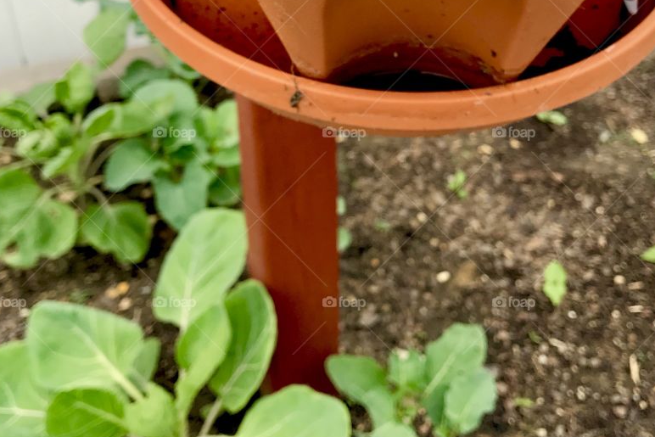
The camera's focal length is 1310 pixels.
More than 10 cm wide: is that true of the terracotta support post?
No
